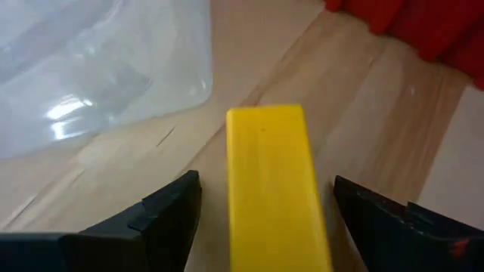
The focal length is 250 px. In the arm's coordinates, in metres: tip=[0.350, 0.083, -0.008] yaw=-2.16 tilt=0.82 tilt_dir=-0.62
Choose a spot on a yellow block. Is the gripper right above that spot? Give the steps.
Yellow block: at (276, 188)
Where the gripper would land: (266, 180)
Gap right in the picture ≈ -0.001 m
Gap up in the picture ≈ -0.011 m
Picture right, in the arm's axes = (cos(yaw), sin(yaw)) = (cos(-2.16), sin(-2.16)) = (-0.556, -0.831)
Picture up, in the arm's axes = (-sin(yaw), cos(yaw)) = (0.831, -0.556)
Move = gap right × picture right + gap up × picture up = -0.001 × (-0.556, -0.831) + (-0.011) × (0.831, -0.556) = (-0.009, 0.007) m
Goal = tip + move = (0.350, 0.083) + (-0.009, 0.007) = (0.341, 0.090) m
Distance to move = √((-0.009)² + 0.007²) = 0.011 m
Lined up (within 0.02 m)? 0.011 < 0.02, so yes
